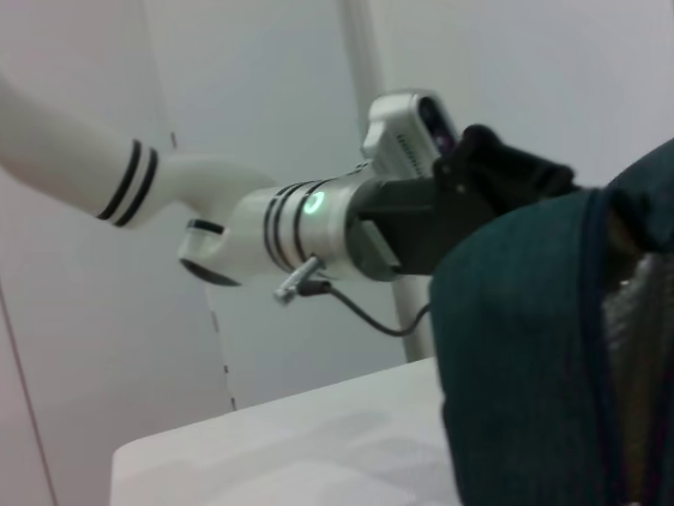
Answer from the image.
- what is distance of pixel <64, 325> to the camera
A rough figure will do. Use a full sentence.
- Pixel <64, 325> lies at roughly 1.4 metres from the camera.
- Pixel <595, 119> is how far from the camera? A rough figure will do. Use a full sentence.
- Relative to the camera, pixel <595, 119> sits at a depth of 0.8 metres.
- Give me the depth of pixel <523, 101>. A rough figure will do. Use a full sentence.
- From the viewpoint of this photo, pixel <523, 101> is 1.0 metres away.
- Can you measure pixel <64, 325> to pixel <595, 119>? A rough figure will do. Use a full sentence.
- The direct distance between pixel <64, 325> and pixel <595, 119> works out to 1.1 metres.
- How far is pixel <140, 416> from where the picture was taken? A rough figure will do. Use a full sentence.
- The distance between the lens and pixel <140, 416> is 1.5 metres.
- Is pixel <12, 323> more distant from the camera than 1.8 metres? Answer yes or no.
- No
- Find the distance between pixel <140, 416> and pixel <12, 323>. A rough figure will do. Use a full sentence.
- Between pixel <140, 416> and pixel <12, 323>, the distance is 0.3 metres.
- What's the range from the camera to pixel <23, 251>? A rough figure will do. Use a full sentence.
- The distance between the lens and pixel <23, 251> is 1.4 metres.
